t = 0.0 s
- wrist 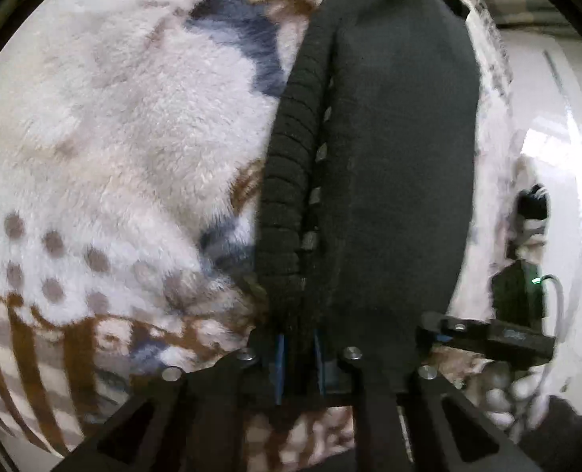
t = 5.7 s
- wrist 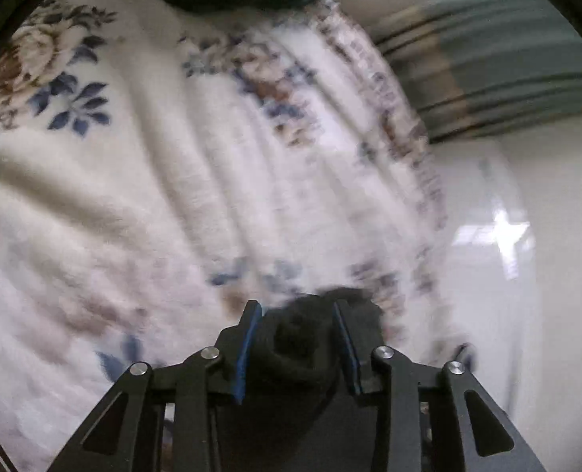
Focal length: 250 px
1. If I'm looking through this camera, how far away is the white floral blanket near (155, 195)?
0.144 m
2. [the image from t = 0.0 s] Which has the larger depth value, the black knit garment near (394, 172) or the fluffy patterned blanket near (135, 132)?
The black knit garment
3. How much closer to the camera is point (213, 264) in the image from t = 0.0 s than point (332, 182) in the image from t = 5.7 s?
0.225 m
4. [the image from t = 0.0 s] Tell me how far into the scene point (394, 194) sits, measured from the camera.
0.141 m
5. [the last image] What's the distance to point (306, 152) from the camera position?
0.287 m
